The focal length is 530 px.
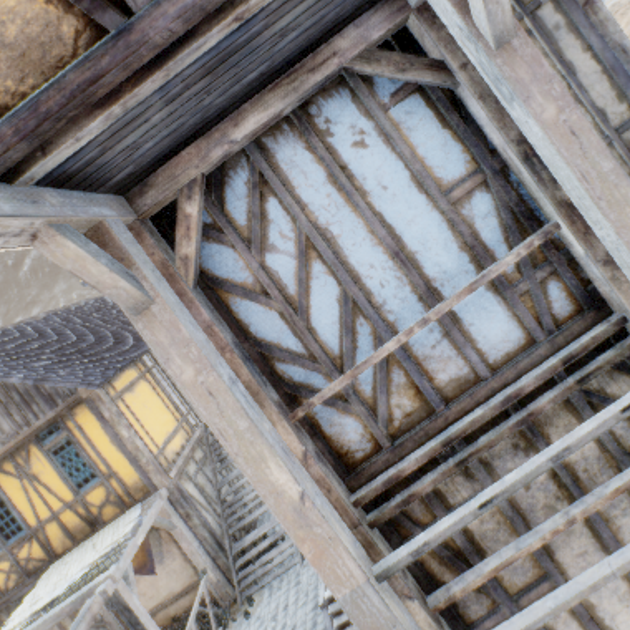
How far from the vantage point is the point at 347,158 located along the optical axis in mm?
4092

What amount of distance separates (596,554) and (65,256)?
15.2 feet

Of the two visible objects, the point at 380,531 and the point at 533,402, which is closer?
the point at 533,402

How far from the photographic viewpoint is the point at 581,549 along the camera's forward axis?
15.2 ft

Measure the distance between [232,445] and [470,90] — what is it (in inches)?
115

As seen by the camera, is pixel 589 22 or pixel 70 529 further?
pixel 70 529

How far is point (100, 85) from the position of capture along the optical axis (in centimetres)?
223

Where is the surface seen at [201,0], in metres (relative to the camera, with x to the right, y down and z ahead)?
(-0.49, -1.36, 2.11)

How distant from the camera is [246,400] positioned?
3.57m

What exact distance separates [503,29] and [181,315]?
2626mm

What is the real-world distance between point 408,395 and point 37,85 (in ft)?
11.2

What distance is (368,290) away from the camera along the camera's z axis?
4290mm

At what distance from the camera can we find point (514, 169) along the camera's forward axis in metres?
3.90

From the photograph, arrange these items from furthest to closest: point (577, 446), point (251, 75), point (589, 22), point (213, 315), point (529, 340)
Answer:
point (589, 22)
point (529, 340)
point (213, 315)
point (577, 446)
point (251, 75)

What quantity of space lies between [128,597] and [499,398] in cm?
896

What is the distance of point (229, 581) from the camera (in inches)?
538

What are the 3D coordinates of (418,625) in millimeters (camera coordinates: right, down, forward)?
(702, 2081, 3975)

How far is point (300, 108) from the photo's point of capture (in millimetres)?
4026

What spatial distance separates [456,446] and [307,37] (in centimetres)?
332

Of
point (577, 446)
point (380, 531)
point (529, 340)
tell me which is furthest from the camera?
point (380, 531)

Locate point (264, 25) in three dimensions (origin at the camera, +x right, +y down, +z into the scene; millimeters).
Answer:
(-278, -1585, 2700)

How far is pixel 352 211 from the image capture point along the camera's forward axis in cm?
417

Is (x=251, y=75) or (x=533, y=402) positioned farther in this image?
(x=533, y=402)
